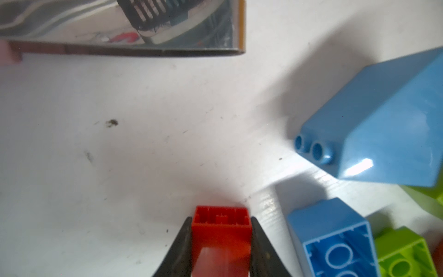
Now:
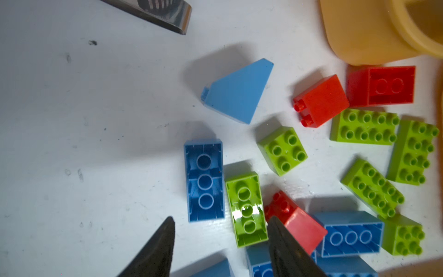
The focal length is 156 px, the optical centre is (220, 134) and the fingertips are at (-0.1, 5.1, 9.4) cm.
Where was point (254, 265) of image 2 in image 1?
out of view
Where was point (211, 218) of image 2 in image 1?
out of view
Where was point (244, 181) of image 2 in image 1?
[401, 253]
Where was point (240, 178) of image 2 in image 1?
[393, 251]
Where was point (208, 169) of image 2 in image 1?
[348, 265]
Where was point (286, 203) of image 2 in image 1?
out of view
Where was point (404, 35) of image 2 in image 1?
out of view
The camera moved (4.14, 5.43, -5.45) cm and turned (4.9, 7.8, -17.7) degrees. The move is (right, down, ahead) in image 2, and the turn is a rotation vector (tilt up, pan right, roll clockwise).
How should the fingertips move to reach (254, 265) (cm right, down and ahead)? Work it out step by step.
Same point in image 1: out of view, so can't triangulate
Estimated depth ≈ 14.5 cm
Right of the camera ≈ 3.1 cm
Down from the camera ≈ 11.4 cm
Offset = (right, down, depth) - fingertips = (3.1, 11.4, 14.5) - (-0.1, 5.1, 9.4) = (3.2, 6.3, 5.1) cm
Between the fingers? no
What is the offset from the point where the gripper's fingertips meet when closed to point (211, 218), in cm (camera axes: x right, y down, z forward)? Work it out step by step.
Same point in image 1: out of view, so can't triangulate
Estimated depth ≈ 13.6 cm
Right of the camera ≈ -0.8 cm
Down from the camera ≈ 6.8 cm
Offset = (right, down, depth) - fingertips = (-0.8, 6.8, 13.6) - (-0.1, 5.1, 9.4) = (-0.7, 1.7, 4.2) cm
Between the fingers? no
